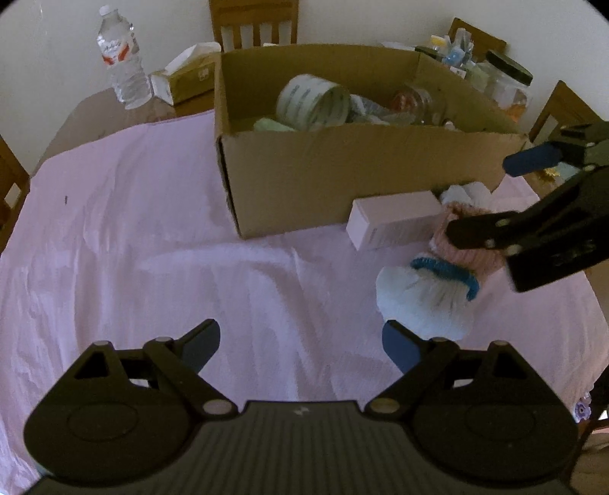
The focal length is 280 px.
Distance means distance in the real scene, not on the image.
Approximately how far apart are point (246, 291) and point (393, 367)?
0.124m

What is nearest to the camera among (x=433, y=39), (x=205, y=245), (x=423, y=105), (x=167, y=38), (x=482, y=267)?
(x=482, y=267)

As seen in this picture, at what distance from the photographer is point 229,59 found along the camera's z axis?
0.895ft

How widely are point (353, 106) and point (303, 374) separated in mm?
299

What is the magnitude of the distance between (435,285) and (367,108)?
0.800 feet

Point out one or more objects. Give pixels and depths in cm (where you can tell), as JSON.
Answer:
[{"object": "plastic water bottle", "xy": [124, 61]}, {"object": "tissue box", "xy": [187, 77], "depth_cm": 36.8}, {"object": "worktop", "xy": [95, 110], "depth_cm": 41.5}, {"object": "pale pink cloth", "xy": [133, 248], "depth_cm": 23.3}]

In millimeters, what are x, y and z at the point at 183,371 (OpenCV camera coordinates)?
(-34, 34, 74)

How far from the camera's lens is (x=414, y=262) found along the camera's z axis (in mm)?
211

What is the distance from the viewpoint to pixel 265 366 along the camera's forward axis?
0.185 m

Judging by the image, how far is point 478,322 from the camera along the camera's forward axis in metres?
0.203

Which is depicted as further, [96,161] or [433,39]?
[433,39]

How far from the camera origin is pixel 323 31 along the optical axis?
100.6 centimetres

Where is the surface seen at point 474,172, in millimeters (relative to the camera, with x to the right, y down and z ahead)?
(163, -80, 224)

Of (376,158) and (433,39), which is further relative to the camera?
(433,39)

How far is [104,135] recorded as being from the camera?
0.352m

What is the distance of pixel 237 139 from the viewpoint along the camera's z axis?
15.6 centimetres

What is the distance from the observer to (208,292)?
0.701ft

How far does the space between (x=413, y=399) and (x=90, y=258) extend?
0.944ft
